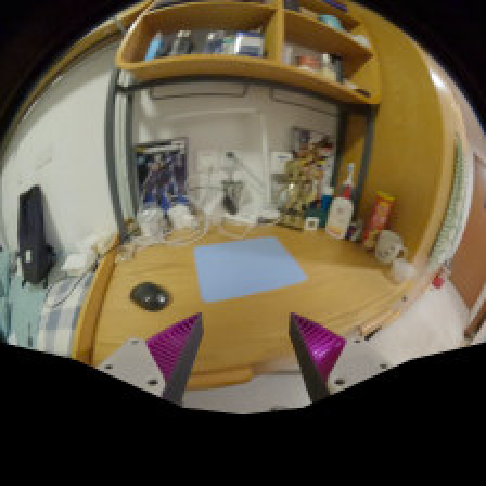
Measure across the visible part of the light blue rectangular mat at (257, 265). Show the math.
Actual size ≈ 26.4 cm
Edge pixels: (199, 275), (293, 259)
Size in pixels = √((293 - 199)² + (275 - 259)²) = 95 px
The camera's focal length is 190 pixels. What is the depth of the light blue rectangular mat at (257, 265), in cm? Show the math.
Distance from the camera = focal length × actual size / size in pixels = 190 × 26.4 / 95 = 52.8 cm
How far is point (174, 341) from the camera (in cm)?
10.6
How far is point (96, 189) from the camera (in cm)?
60.3
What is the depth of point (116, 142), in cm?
51.6
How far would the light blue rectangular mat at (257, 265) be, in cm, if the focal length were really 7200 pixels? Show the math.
Distance from the camera = focal length × actual size / size in pixels = 7200 × 26.4 / 95 = 2000.8 cm
